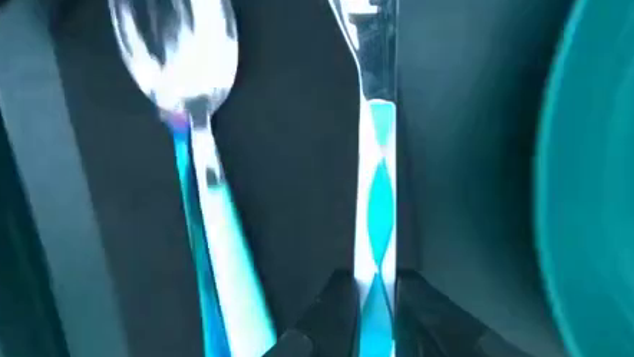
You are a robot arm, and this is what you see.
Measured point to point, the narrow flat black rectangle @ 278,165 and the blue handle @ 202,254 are 4.5 cm apart.
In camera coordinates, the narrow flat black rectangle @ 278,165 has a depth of 18.1 cm.
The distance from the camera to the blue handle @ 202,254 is 18.0 cm.
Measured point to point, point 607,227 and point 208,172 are 14.9 cm apart.
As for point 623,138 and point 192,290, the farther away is point 192,290.
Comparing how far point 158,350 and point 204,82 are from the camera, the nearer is point 204,82.
